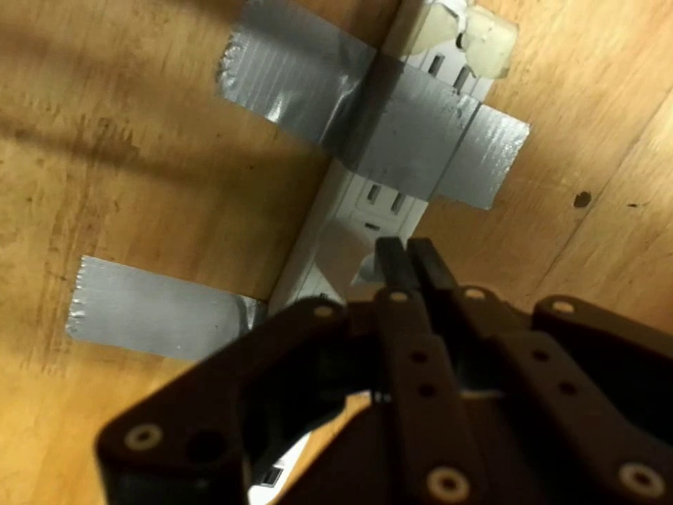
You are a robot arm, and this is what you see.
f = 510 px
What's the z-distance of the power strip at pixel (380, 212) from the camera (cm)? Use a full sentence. The power strip at pixel (380, 212) is at a depth of 23.0 centimetres.
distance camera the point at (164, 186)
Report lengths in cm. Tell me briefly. The point at (164, 186) is at a depth of 23.0 centimetres.
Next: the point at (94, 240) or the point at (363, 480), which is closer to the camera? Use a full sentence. The point at (94, 240) and the point at (363, 480) differ in depth, and the closer of them is the point at (363, 480).
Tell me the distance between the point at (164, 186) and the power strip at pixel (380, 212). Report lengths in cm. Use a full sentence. As the crow flies, the point at (164, 186) to the power strip at pixel (380, 212) is 9.8 centimetres.
